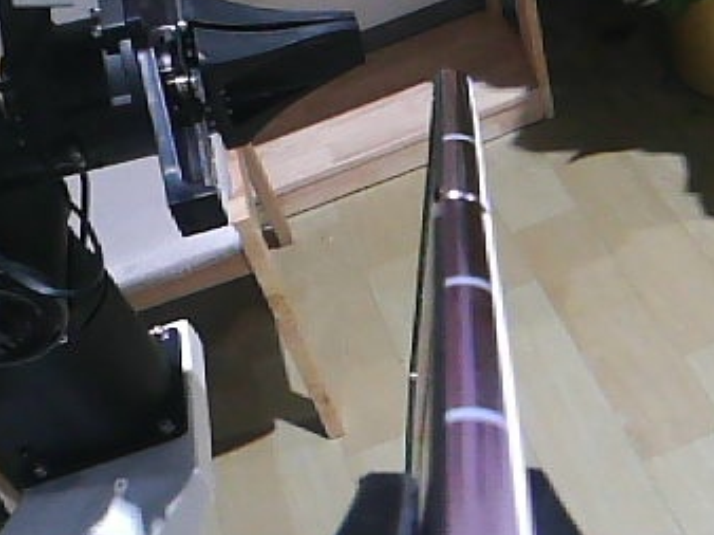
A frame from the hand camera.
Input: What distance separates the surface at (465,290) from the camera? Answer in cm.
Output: About 11.8 cm from the camera.
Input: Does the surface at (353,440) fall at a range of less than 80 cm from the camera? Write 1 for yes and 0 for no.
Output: 0
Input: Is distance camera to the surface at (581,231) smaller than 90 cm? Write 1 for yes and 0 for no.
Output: 0
